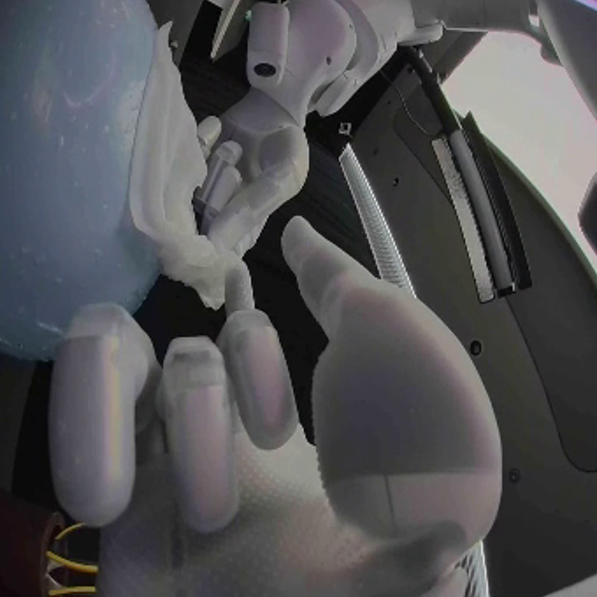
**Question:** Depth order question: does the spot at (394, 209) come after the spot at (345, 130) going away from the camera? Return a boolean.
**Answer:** False

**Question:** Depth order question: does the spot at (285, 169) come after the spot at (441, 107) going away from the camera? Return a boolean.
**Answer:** False

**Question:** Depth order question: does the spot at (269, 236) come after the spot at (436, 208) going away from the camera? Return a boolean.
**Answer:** False

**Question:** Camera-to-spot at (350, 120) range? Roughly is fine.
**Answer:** 2.6 m.

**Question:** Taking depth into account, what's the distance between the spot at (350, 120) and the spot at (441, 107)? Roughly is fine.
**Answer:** 2.5 m.

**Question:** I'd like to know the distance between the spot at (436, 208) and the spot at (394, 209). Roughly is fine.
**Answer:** 0.4 m.

